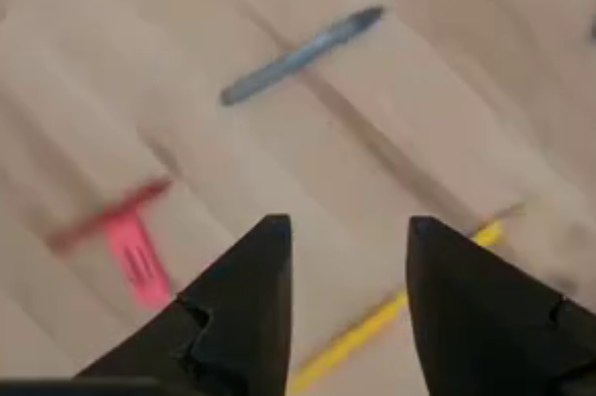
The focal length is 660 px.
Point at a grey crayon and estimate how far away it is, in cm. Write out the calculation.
Position in the image: (361, 21)
Opposite edges: (223, 101), (383, 8)
Size in pixels = √((383 − 223)² + (101 − 8)²) = 185 px
True size ≈ 8.9 cm
Depth = focal length × true size / size in pixels = 660 × 8.9 / 185 = 31.8 cm
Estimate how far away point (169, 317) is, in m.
0.07
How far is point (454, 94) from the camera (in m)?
0.30
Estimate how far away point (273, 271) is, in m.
0.08
